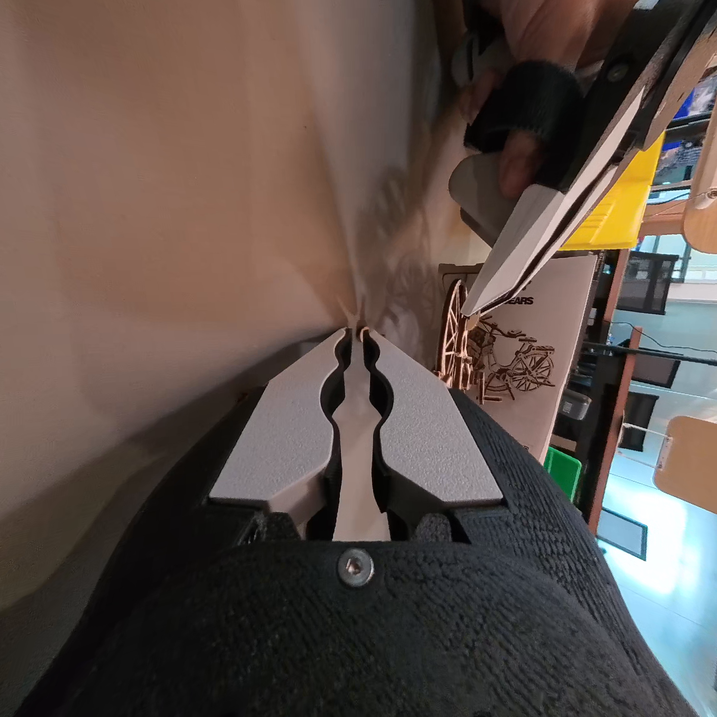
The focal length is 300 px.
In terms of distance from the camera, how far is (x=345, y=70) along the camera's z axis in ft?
0.41

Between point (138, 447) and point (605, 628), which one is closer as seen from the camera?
point (605, 628)

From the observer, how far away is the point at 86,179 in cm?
7.4

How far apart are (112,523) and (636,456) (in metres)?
3.95

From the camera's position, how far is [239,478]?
6.9 cm

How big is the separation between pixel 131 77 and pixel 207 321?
0.07m

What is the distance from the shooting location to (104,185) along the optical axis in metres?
0.08

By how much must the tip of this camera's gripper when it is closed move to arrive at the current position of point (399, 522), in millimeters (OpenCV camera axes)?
(32, 141, 80)

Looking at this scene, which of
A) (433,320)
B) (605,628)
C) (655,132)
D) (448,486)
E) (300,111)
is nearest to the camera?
(605,628)

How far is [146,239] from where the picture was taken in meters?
0.09

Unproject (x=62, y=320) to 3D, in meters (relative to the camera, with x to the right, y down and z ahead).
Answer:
(-0.074, -0.010, 0.076)

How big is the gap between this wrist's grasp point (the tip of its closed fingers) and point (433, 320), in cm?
9.4

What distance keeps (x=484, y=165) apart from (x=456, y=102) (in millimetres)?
85

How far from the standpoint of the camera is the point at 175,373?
0.322 ft

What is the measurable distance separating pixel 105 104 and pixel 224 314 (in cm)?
5.9

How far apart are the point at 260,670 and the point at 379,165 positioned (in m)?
0.18

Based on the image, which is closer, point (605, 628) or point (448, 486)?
point (605, 628)

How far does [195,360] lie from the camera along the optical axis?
0.10 m

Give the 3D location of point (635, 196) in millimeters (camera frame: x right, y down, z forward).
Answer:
(299, -175, 325)

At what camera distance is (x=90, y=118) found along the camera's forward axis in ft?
0.24

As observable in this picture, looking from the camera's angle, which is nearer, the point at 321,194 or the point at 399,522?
the point at 321,194

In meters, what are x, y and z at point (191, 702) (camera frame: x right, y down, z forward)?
(-0.021, 0.043, 0.038)

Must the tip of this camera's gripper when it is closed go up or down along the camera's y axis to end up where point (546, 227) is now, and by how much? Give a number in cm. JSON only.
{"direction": "up", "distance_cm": 4.3}

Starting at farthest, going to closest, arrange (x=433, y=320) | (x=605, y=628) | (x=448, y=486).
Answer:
1. (x=433, y=320)
2. (x=448, y=486)
3. (x=605, y=628)

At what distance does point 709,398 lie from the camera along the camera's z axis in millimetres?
2711

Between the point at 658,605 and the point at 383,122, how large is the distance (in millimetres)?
4202

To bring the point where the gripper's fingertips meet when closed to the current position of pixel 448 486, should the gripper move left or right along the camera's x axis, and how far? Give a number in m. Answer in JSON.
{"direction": "right", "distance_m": 0.020}
